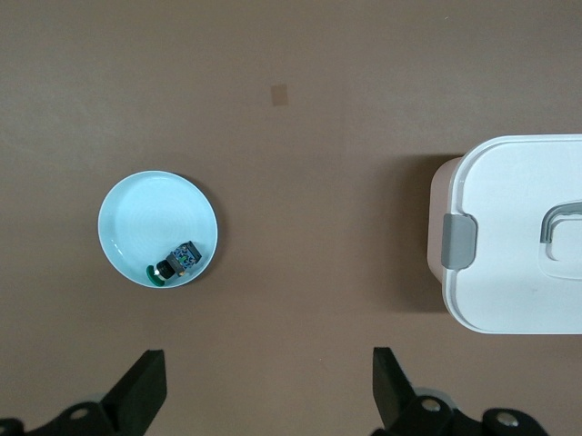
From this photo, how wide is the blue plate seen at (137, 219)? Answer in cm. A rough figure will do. It's about 19 cm across.
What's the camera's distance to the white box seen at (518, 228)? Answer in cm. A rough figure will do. 40 cm from the camera.
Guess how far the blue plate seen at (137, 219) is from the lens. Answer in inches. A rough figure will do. 22 in or so.
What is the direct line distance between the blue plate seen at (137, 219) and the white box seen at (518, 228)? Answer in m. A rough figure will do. Roughly 0.53 m in a straight line.
